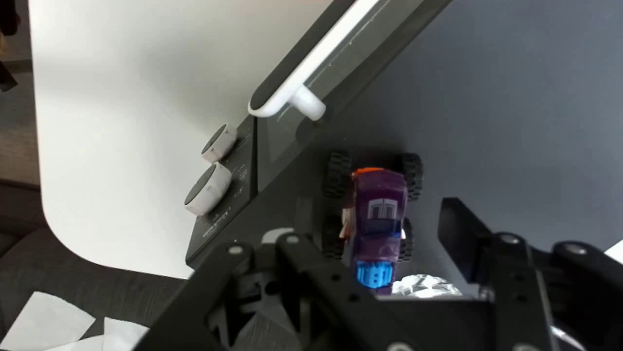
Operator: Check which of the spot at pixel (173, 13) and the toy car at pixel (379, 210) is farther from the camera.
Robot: the spot at pixel (173, 13)
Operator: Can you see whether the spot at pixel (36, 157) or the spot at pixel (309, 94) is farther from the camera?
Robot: the spot at pixel (36, 157)
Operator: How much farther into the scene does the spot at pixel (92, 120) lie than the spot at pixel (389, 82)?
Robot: 21 cm
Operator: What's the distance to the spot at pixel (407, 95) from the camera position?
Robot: 20 cm
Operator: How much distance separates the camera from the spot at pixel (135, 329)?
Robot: 95 cm
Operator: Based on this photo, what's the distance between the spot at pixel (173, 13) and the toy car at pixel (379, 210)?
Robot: 32 cm
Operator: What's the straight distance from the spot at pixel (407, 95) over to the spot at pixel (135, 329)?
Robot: 102 cm
